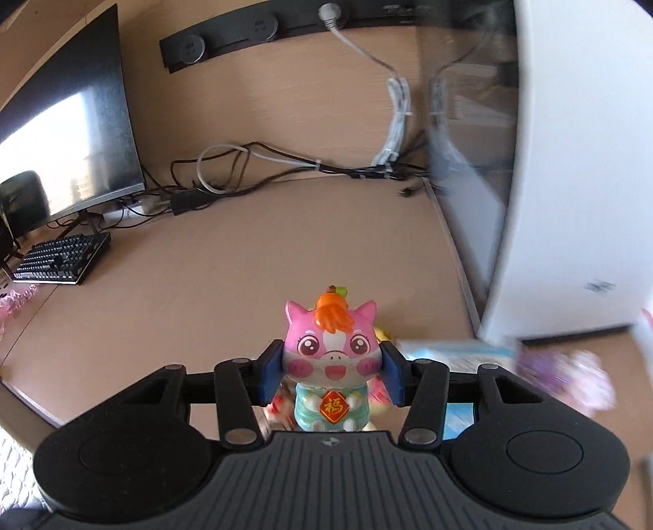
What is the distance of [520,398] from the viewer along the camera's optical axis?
7.0cm

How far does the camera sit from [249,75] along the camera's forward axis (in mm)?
452

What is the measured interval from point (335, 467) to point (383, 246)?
0.36 metres

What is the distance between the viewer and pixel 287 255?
411mm

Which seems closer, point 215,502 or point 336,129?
point 215,502

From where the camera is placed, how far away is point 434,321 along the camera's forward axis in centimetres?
29.1

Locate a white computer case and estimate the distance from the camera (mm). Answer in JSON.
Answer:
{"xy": [571, 183], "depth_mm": 139}

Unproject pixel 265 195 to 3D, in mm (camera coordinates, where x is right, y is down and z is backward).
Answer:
(-134, -165, -576)

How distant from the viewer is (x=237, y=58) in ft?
1.40

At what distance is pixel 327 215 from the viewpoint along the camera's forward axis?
47.5 cm

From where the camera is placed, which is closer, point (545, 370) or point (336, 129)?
point (545, 370)

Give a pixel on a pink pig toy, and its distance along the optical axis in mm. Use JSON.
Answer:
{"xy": [332, 359], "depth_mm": 114}

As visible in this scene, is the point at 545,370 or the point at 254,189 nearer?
the point at 545,370

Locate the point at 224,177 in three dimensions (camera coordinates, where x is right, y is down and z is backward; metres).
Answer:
(-0.227, -0.211, -0.586)

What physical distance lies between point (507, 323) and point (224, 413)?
228 mm

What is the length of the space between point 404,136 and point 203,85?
0.40 m

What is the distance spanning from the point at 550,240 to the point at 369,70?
1.502 feet

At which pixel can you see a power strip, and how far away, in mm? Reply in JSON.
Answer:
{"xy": [253, 32], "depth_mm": 386}

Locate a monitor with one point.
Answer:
(69,142)

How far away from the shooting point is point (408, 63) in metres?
0.43

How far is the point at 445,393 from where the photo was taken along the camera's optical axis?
0.07 metres
